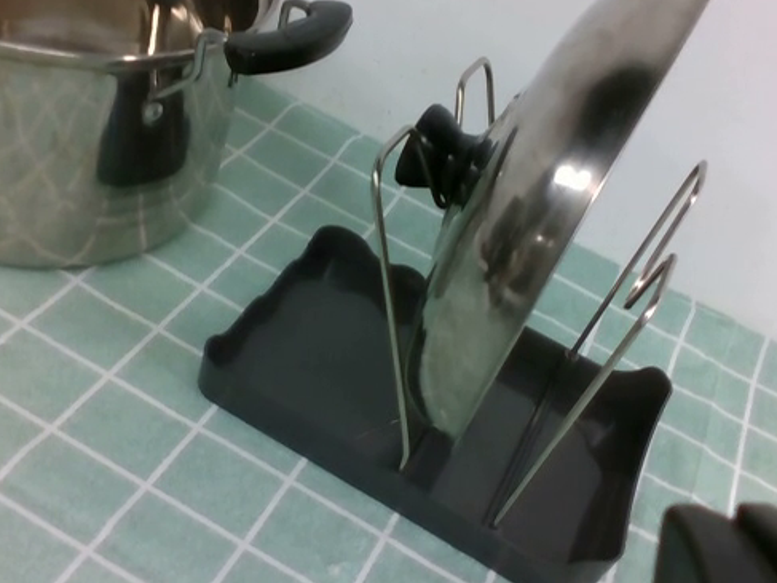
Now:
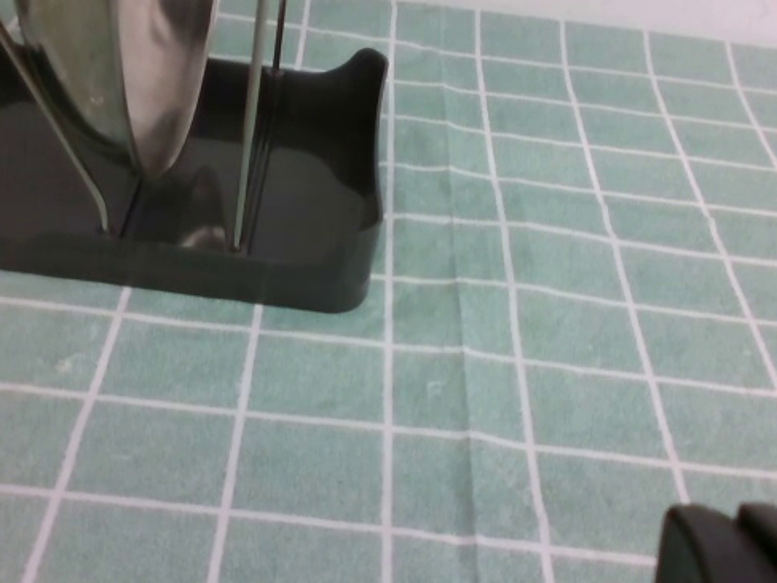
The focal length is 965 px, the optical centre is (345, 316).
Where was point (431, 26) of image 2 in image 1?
[720, 337]
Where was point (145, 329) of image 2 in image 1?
[400, 559]
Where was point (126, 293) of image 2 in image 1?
[395, 518]
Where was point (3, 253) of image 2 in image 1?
[317, 447]
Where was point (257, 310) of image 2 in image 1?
[490, 576]
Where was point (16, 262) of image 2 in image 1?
[324, 462]
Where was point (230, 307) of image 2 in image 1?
[469, 564]
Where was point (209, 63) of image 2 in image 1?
[521, 327]
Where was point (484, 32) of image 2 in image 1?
[766, 361]
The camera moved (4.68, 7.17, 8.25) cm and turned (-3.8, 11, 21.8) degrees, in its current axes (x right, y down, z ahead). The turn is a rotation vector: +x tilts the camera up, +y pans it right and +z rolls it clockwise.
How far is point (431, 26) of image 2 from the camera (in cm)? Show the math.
Same point in image 1: (720, 337)
Lens distortion: small
Without the rotation = (720, 337) rotated by (3.8, -11, -21.8) degrees = (495, 174)
Parallax in y = 174 - 26 = 148 px
Pixels from centre = 174 - 316 = -142 px
Depth = (focal length * move down - pixels from centre * move ahead) / parallax = (965 * 7.17 - (-142) * 8.25) / 148 = (6919.05 - (-1171.5)) / 148 = 8090.55 / 148 = 54.7 cm
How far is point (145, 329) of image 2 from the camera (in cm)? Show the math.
Same point in image 1: (400, 559)
Lens distortion: small
Without the rotation = (400, 559) rotated by (3.8, -11, -21.8) degrees = (292, 491)
Parallax in y = 491 - 329 = 162 px
Pixels from centre = 491 - 316 = 175 px
Depth = (focal length * move down - pixels from centre * move ahead) / parallax = (965 * 7.17 - 175 * 8.25) / 162 = (6919.05 - 1443.75) / 162 = 5475.3 / 162 = 33.8 cm
